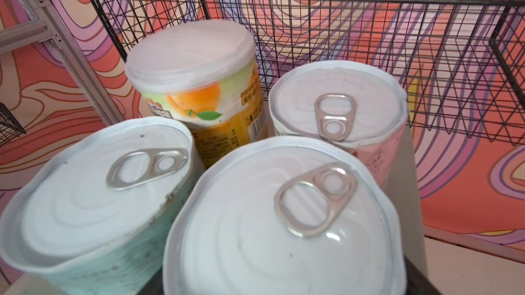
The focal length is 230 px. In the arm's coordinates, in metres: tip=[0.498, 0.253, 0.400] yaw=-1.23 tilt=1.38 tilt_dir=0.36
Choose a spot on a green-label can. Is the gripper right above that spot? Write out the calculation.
Green-label can: at (280, 236)
Where the gripper would land: (280, 251)
Offset right in the picture ~ 0.003 m
Offset up in the picture ~ -0.007 m (measured parallel to the ground, though from here the point appears above the landing spot)
Picture right, in the arm's axes = (cos(yaw), sin(yaw)) = (cos(-1.23), sin(-1.23)) = (0.334, -0.942)
Picture up, in the arm's axes = (-sin(yaw), cos(yaw)) = (0.942, 0.334)
Move = offset right * picture right + offset up * picture up = 0.003 * (0.334, -0.942) + (-0.007) * (0.942, 0.334) = (-0.006, -0.005) m
Goal = tip + move = (0.498, 0.253) + (-0.006, -0.005) = (0.492, 0.248) m
Distance to move = sqrt((-0.006)**2 + (-0.005)**2) = 0.008 m
Lined up (within 0.02 m)? 0.008 < 0.02, so yes
